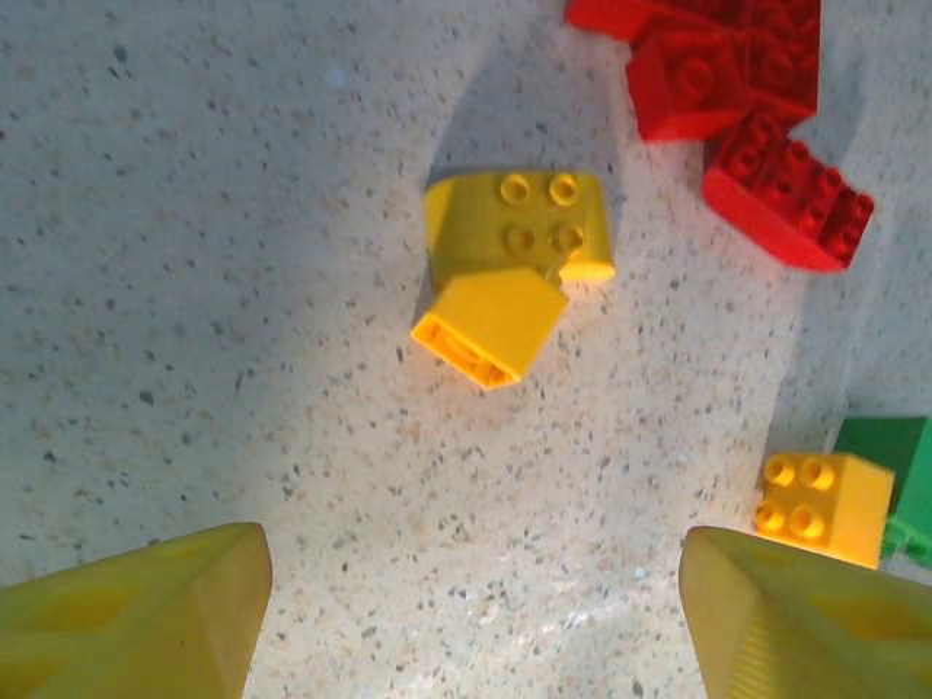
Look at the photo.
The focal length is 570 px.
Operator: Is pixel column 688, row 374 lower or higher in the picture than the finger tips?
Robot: Higher.
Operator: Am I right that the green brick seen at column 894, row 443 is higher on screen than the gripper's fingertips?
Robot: Yes.
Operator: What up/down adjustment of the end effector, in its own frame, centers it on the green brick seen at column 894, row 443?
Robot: Down 0.043 m.
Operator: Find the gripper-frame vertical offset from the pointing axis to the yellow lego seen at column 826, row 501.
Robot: Down 0.051 m.
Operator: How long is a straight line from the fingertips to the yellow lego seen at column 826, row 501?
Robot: 0.141 m.
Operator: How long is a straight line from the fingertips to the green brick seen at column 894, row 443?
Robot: 0.176 m.
